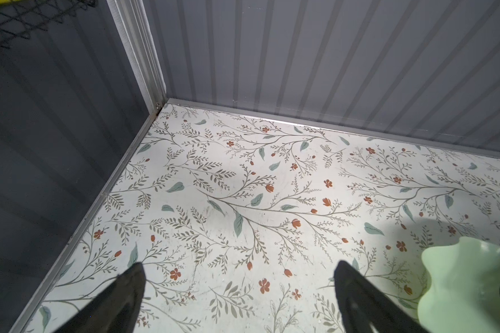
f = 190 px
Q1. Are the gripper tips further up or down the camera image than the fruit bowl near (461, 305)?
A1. Up.

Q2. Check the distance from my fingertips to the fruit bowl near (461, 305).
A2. About 14.5 inches.

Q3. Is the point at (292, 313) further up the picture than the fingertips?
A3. No.

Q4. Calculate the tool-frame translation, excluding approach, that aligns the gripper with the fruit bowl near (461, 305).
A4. 11.9 inches right and 7.5 inches down.

